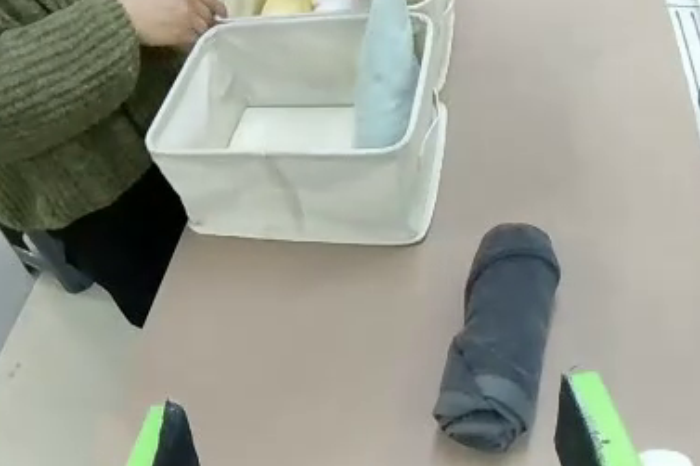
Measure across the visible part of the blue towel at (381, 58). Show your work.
Physical size ≈ 6.0 cm
Endpoints: (360, 55), (417, 64)
Apparent size = sqrt((417 - 360)^2 + (64 - 55)^2) = 58 px
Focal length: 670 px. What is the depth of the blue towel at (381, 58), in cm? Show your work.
Depth = focal length * physical size / apparent size = 670 * 6.0 / 58 = 69.3 cm
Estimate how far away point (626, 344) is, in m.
0.567
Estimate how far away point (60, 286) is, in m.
1.995
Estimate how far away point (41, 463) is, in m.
1.610
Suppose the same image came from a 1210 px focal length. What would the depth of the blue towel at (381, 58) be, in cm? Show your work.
Depth = focal length * physical size / apparent size = 1210 * 6.0 / 58 = 125.2 cm
